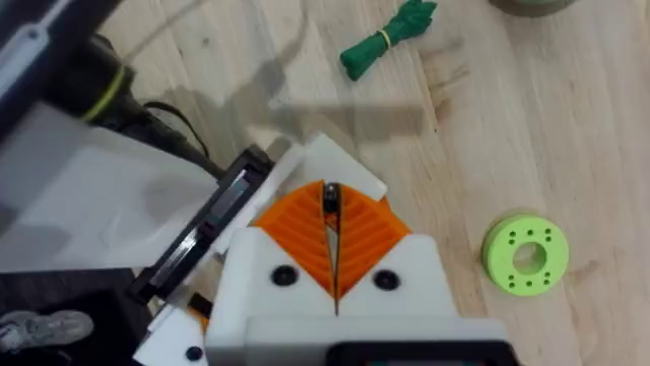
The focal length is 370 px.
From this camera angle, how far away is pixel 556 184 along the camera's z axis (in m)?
0.407

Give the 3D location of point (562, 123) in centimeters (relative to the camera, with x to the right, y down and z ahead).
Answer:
(24.9, -5.8, 39.7)

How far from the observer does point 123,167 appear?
144mm

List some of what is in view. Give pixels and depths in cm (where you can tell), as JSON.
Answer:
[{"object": "small dark screw", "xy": [330, 198], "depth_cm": 17.0}, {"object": "flat green ring", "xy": [524, 253]}, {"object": "green vegetable", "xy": [391, 37], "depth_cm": 35.5}, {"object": "white holder", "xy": [340, 162], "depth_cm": 20.9}]

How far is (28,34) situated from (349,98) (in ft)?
1.017

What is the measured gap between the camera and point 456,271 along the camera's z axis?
417 mm

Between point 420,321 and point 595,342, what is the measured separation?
1.534 ft

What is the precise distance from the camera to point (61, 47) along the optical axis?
0.096m

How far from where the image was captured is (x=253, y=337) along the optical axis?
0.100 m

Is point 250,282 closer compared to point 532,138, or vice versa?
point 250,282

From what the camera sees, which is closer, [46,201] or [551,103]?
[46,201]

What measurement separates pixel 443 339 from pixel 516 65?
1.201 feet

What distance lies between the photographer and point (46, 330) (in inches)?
44.06

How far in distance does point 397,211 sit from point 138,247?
11.13 inches

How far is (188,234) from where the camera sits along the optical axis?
0.637 ft

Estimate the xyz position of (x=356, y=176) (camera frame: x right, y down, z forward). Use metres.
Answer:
(0.016, -0.001, 0.211)

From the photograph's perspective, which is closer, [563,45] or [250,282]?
[250,282]

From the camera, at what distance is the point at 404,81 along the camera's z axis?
0.382 metres
